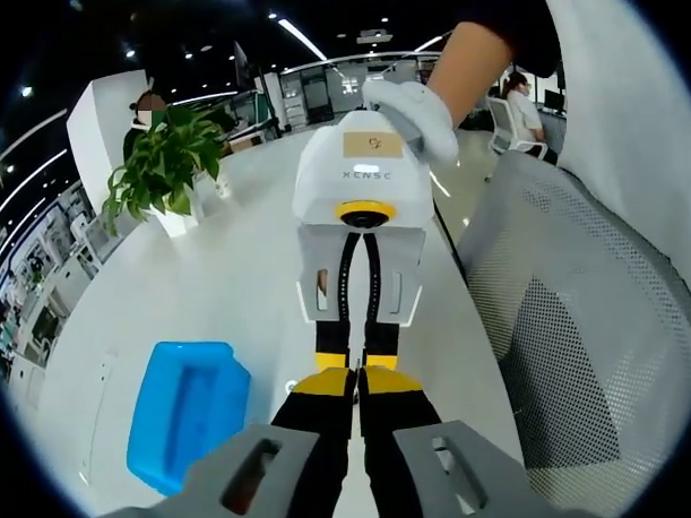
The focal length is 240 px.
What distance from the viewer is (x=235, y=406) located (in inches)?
6.87

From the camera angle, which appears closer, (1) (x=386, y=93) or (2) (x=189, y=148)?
(1) (x=386, y=93)

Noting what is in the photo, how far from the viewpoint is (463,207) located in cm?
186.9

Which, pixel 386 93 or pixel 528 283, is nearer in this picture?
pixel 386 93

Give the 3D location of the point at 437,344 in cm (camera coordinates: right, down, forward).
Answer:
(8.9, 8.4, 21.1)

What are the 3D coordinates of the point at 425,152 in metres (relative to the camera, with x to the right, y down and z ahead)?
(0.040, -0.053, 0.106)

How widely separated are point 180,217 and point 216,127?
256 mm

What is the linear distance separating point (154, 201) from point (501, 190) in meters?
0.647

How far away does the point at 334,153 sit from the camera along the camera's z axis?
9.3 centimetres

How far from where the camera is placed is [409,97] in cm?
9.2

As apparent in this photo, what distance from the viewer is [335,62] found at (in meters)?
4.192

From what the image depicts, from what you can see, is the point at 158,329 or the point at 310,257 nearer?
the point at 310,257

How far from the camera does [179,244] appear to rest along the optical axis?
0.510 metres

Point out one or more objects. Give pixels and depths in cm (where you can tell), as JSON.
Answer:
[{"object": "leafy plant", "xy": [164, 156], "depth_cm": 36.9}, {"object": "mesh-backed chair", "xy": [586, 327]}]

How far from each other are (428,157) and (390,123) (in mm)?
27

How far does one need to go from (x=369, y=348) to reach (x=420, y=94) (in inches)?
5.87

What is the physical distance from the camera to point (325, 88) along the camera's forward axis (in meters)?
4.595

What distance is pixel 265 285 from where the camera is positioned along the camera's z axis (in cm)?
32.8
